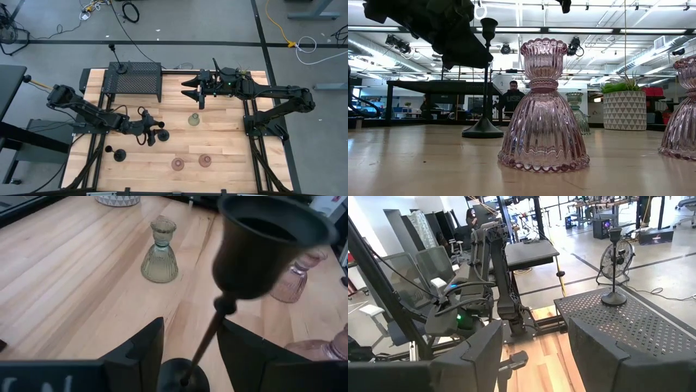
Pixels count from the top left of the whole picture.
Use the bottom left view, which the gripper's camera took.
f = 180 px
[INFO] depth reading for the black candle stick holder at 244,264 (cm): 6.4
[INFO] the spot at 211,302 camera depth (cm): 29.8
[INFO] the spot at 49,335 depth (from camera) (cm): 22.4
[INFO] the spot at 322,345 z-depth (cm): 21.2
